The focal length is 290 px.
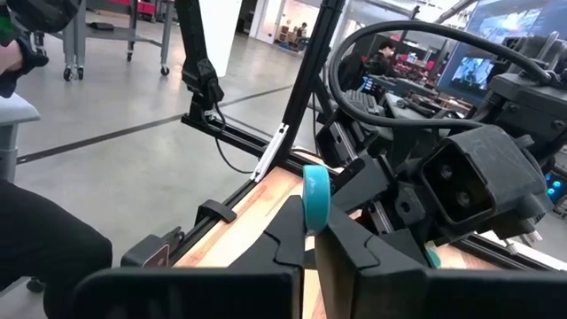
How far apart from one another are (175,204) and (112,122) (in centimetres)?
116.3

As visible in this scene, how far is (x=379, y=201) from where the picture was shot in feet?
0.677

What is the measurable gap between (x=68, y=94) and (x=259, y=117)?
1.960 metres

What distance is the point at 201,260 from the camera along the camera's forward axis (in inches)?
15.39

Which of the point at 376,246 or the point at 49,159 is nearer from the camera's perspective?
the point at 376,246

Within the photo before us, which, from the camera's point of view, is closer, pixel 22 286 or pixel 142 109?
pixel 22 286

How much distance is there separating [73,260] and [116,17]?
440.2 cm

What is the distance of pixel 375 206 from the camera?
0.206 metres

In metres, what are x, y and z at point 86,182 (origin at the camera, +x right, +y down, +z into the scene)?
(-1.178, 0.128, 1.708)

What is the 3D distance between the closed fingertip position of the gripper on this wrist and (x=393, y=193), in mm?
112

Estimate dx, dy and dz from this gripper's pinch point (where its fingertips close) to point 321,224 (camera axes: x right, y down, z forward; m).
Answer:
(0.000, 0.000, -0.025)

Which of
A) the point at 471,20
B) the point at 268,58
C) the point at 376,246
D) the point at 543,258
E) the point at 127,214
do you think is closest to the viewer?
the point at 376,246

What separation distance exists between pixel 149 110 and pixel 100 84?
704mm

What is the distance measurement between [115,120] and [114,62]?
75.19 inches

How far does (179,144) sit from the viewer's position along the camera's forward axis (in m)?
2.479

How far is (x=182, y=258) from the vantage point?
0.385 metres

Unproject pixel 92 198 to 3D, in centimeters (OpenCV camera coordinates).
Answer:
(-108.4, 20.7, 162.4)

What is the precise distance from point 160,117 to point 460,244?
9.157 feet

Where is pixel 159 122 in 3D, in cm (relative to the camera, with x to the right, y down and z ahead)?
(-116.9, -36.6, 271.3)

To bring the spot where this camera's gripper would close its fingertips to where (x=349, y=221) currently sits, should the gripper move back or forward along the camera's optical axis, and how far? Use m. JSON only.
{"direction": "back", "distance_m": 0.028}

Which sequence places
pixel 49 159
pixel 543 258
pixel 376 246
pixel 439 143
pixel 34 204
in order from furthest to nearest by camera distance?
pixel 49 159, pixel 543 258, pixel 34 204, pixel 439 143, pixel 376 246

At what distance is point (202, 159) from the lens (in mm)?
2388

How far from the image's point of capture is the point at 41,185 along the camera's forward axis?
62.25 inches

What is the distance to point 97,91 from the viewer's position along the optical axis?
2.890 meters

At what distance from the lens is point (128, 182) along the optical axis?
6.020 ft

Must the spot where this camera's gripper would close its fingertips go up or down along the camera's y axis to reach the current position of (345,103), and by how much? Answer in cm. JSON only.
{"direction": "up", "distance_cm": 6.2}
